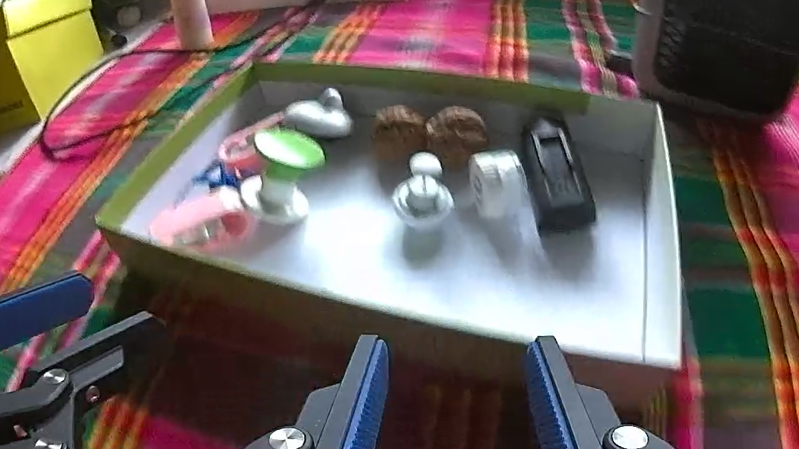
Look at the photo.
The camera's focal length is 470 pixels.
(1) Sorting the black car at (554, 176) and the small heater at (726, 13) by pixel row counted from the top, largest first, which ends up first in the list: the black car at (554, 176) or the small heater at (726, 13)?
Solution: the black car
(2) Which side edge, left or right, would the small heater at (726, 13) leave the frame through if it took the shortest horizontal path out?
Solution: right
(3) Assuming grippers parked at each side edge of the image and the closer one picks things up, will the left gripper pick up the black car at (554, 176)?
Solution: no
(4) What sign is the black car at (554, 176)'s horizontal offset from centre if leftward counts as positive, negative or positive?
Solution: negative
